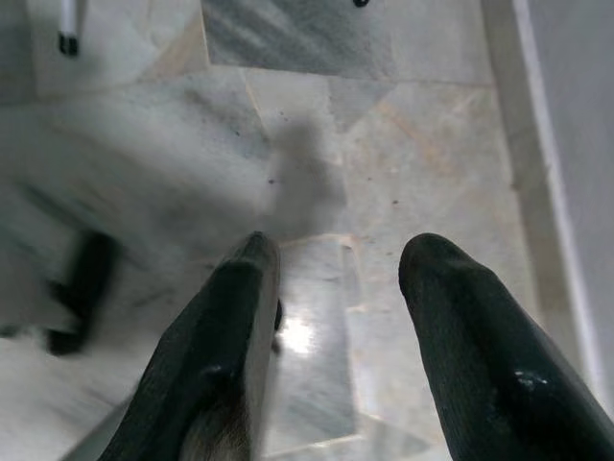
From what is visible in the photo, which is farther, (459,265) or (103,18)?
(103,18)

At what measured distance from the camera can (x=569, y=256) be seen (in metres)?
0.573

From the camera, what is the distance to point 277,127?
0.666m

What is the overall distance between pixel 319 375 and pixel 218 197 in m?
0.337

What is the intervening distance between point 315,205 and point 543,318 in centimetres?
42.3

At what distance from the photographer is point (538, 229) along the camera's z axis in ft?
2.056

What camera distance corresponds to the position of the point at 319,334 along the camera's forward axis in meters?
0.640

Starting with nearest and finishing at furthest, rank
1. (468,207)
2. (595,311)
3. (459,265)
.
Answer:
1. (459,265)
2. (595,311)
3. (468,207)

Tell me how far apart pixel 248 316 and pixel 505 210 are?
69.8cm

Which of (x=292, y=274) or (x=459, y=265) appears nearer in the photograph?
(x=459, y=265)

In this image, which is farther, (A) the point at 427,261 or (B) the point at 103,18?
(B) the point at 103,18

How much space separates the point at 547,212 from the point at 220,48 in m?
0.603

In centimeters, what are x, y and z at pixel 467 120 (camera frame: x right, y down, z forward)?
(29.0, -19.0, 67.8)

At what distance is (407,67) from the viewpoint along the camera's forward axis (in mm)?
684

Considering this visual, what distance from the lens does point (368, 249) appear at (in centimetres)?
65.3

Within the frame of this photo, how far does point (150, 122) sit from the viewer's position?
666mm

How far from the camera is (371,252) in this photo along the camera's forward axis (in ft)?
2.141

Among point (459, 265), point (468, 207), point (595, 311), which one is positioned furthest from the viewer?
point (468, 207)

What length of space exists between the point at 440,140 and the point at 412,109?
0.073 metres

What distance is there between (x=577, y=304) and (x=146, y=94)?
76.0 centimetres

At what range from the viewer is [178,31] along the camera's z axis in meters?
0.676

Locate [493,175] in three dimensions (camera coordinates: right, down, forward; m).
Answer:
(0.331, -0.093, 0.669)

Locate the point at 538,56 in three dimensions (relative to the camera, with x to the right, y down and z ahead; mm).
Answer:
(365, -266, 594)
